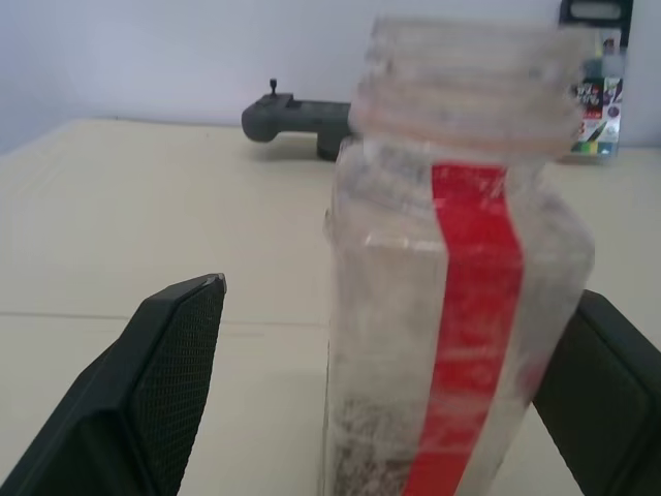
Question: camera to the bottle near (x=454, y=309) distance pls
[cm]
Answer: 6.4

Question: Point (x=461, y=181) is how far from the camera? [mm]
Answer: 69

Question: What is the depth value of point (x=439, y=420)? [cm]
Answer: 7.5

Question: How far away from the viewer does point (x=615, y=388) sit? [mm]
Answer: 64

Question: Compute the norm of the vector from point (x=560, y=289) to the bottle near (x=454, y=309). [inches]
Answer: 0.7

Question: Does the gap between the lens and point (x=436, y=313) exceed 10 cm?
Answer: no

